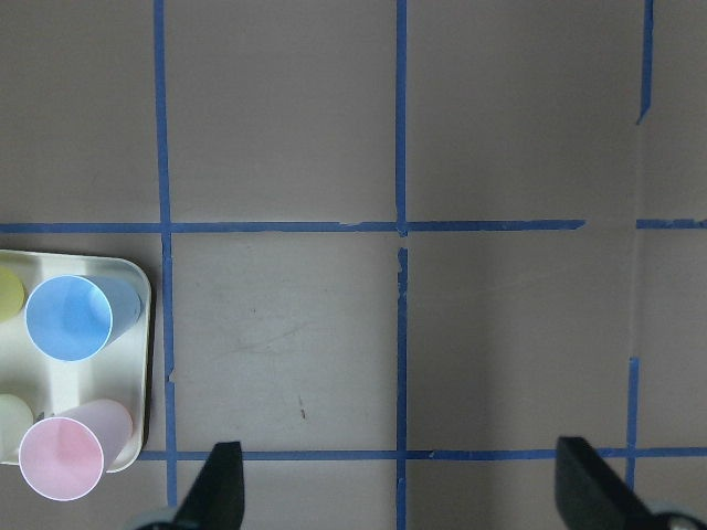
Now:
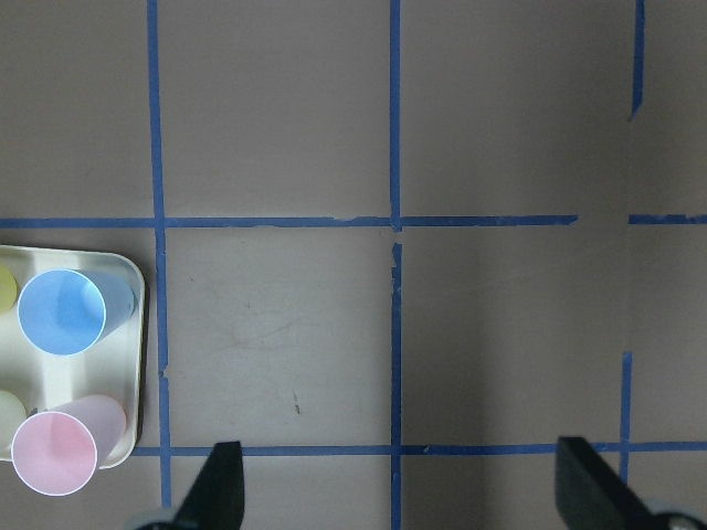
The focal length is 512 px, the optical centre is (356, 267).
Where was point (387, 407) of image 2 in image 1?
[392, 412]
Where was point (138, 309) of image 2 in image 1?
[145, 314]
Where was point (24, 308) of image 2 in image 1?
[32, 313]
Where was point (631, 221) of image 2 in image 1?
[639, 225]
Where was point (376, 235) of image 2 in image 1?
[381, 240]
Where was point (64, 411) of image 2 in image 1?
[71, 416]
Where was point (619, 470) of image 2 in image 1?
[625, 476]
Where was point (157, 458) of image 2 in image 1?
[163, 463]
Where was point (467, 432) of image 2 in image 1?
[473, 437]
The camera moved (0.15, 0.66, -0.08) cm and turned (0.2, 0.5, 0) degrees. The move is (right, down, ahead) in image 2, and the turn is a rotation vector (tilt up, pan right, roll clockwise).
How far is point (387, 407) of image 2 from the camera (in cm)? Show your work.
In image 1: (392, 412)
Lens distortion: small
With the camera's turn undone = (392, 412) rotated by (-0.2, -0.5, 0) degrees = (388, 414)
Disparity in y = 414 - 407 = 7 px, too small to triangulate
Depth by eye: about 53.6 cm
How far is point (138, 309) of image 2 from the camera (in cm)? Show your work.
In image 1: (145, 314)
Lens distortion: small
With the camera's turn undone = (145, 314) rotated by (-0.2, -0.5, 0) degrees = (140, 316)
Disparity in y = 316 - 309 = 7 px, too small to triangulate
Depth by eye: about 51.9 cm
